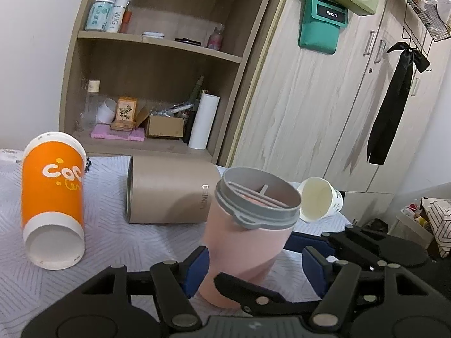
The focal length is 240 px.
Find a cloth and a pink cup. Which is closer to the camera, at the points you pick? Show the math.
Cloth: pixel (106, 241), depth ≈ 20.7 cm
Pink cup: pixel (247, 241), depth ≈ 14.9 cm
Compare the depths: 14.9 < 20.7
Closer: pink cup
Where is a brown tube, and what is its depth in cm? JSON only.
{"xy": [169, 193], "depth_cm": 23.3}
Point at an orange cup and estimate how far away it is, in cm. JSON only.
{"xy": [53, 196], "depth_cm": 14.7}
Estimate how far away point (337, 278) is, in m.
0.082
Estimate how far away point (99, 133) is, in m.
0.602
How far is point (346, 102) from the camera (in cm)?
74.1
